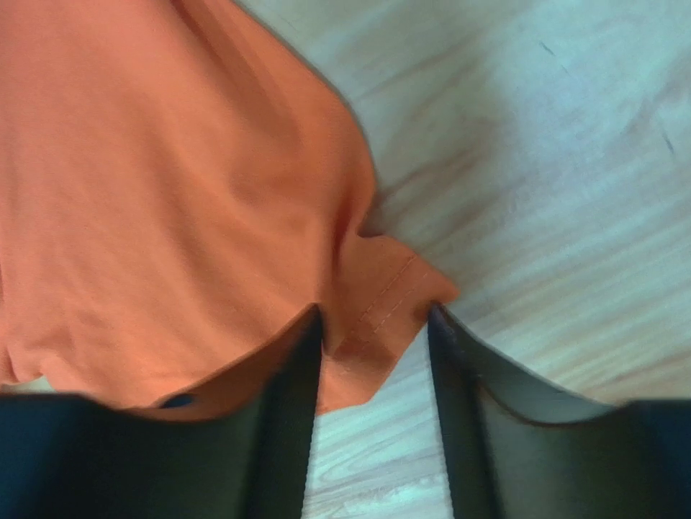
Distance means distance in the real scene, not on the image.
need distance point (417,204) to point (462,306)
3.7 centimeters.

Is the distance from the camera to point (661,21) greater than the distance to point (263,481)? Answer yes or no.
Yes.

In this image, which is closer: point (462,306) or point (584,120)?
Point (584,120).

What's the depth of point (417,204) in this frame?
13.5 centimeters.

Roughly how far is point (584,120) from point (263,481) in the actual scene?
11.2 centimeters.

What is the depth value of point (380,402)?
16.9 centimeters.

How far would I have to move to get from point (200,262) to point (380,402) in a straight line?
8.0 centimeters.

